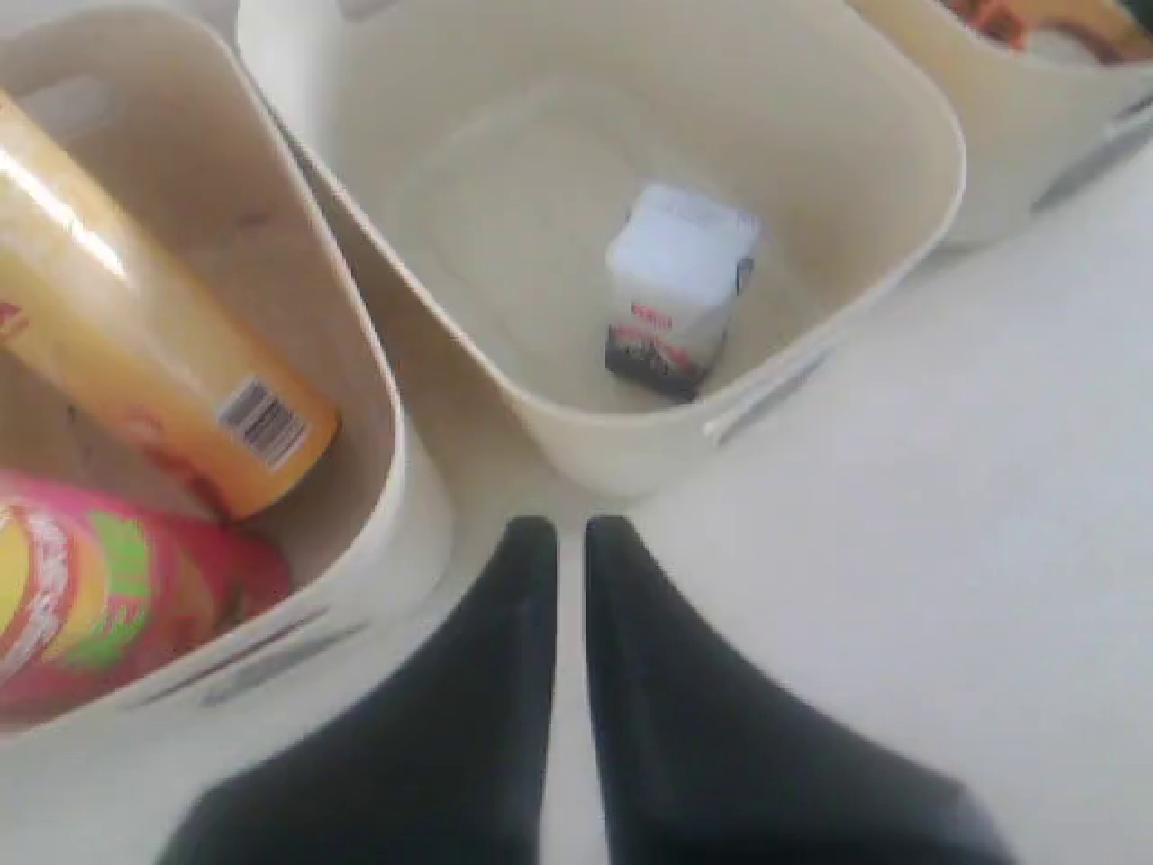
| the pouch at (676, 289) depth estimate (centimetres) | 32.5 |
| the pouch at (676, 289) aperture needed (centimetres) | 5.1 |
